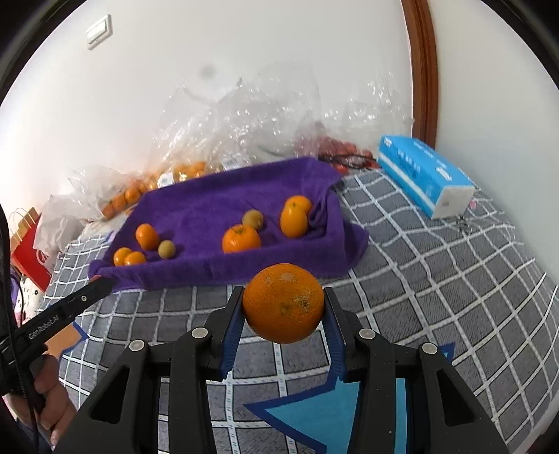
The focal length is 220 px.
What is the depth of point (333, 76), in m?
0.382
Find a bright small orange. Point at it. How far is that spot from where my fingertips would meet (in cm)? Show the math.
Where the fingertips would meet: pixel (284, 297), depth ≈ 12.9 cm
Bright small orange: pixel (241, 237), depth ≈ 21.7 cm
Ahead = object depth - fingertip depth = 21.7 - 12.9 = 8.8 cm
Right of the fingertips ≈ -4.3 cm
Down from the fingertips ≈ -3.7 cm
Total distance = √(ahead² + right² + down²) = √(8.8² + (-4.3)² + (-3.7)²) = 10.5 cm
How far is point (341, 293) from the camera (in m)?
0.189
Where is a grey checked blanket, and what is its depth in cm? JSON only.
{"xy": [418, 278], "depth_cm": 18.1}
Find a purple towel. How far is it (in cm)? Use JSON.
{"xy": [193, 213], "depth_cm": 32.9}
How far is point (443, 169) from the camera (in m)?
0.217
